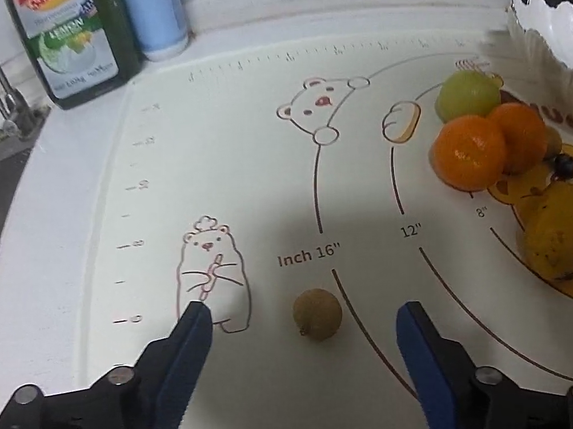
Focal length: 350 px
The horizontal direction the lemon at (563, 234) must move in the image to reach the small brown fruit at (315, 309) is left.
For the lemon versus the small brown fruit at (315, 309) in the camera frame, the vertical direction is up.
